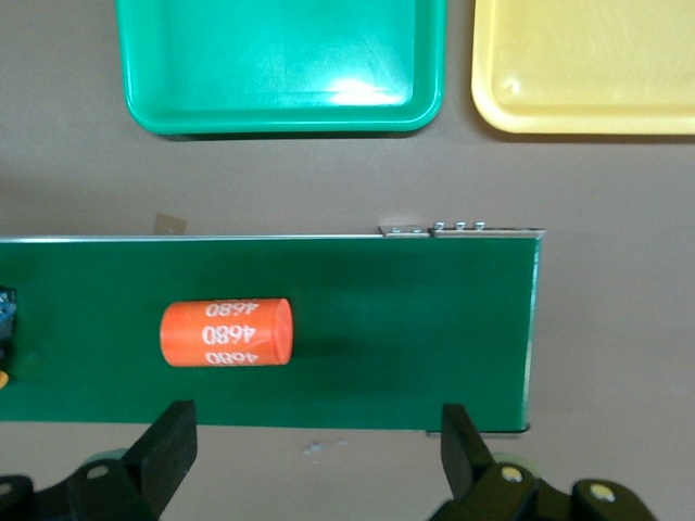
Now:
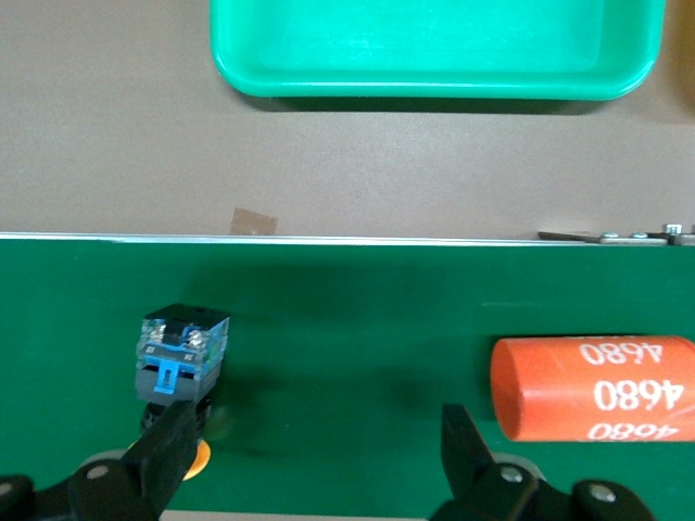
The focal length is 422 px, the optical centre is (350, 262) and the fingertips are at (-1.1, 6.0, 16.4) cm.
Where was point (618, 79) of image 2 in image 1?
[415, 116]
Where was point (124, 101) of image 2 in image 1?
[69, 135]
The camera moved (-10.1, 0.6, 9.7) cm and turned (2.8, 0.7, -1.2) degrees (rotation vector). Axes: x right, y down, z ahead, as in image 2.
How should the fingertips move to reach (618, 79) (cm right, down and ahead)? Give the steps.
In image 1: (415, 116)
Lens distortion: small
With the camera's turn undone = (415, 116) rotated by (-2.8, -0.7, 1.2) degrees = (412, 140)
Disparity in x = 412 - 618 = -206 px
Pixels from centre = 412 - 350 = 62 px
Depth = (focal length × move right - pixels from centre × move ahead) / disparity = (422 × (-10.1) - 62 × 9.7) / (-206) = (-4262.2 - 601.4) / (-206) = -4863.6 / (-206) = 23.6 cm
Right of the camera ≈ 15.2 cm
Down from the camera ≈ -10.4 cm
Offset = (right, down, depth) - fingertips = (15.2, -10.4, 23.6) - (-1.1, 6.0, 16.4) = (16.3, -16.4, 7.2) cm
Between the fingers? no
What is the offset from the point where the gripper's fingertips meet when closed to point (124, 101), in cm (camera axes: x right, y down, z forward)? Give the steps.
In image 1: (69, 135)
Lens distortion: small
With the camera's turn undone = (69, 135) rotated by (-2.8, -0.7, 1.2) degrees = (68, 150)
Disparity in x = 68 - 124 = -56 px
Pixels from centre = 68 - 350 = -282 px
Depth = (focal length × move right - pixels from centre × move ahead) / disparity = (422 × (-10.1) - (-282) × 9.7) / (-56) = (-4262.2 - (-2735.4)) / (-56) = -1526.8 / (-56) = 27.3 cm
Right of the camera ≈ -14.8 cm
Down from the camera ≈ -10.6 cm
Offset = (right, down, depth) - fingertips = (-14.8, -10.6, 27.3) - (-1.1, 6.0, 16.4) = (-13.7, -16.6, 10.9) cm
Between the fingers? no
